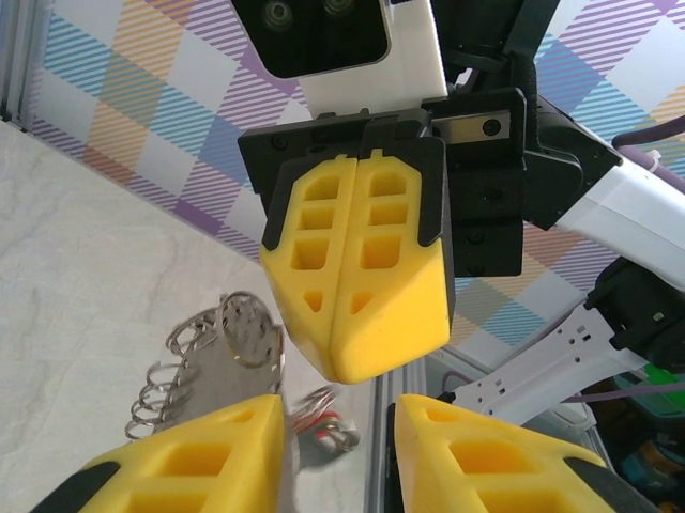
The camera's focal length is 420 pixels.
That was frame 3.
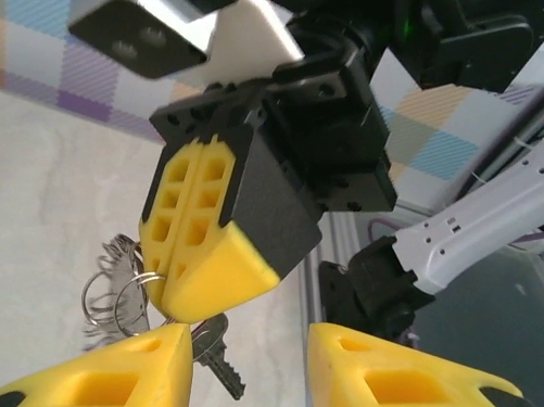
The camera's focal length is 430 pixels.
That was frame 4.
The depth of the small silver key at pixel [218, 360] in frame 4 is 16.9 cm.
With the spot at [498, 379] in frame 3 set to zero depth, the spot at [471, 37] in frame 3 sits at -28.5 cm.
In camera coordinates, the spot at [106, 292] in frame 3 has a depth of 52.3 cm.
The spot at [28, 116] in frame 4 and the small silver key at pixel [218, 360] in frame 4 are 56.5 cm apart.
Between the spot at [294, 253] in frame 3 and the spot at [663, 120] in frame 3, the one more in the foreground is the spot at [294, 253] in frame 3.
